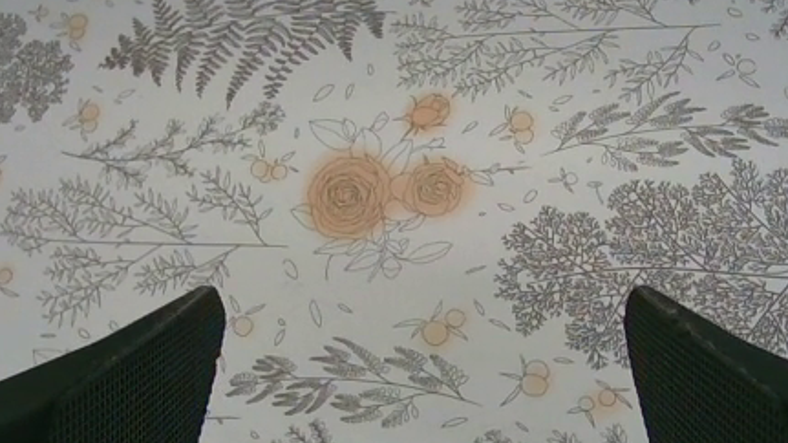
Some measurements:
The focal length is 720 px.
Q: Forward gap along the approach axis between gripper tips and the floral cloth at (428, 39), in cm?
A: 21.7 centimetres.
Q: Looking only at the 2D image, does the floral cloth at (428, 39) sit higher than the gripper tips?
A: Yes.
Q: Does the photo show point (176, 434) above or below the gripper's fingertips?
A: Below.
